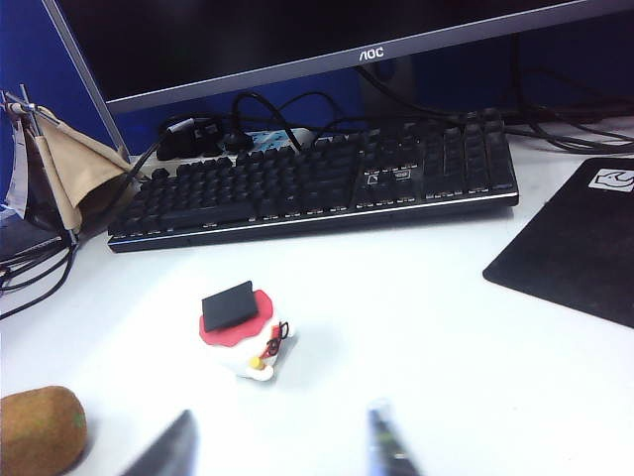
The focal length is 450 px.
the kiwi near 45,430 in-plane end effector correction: left 158 millimeters; down 157 millimeters
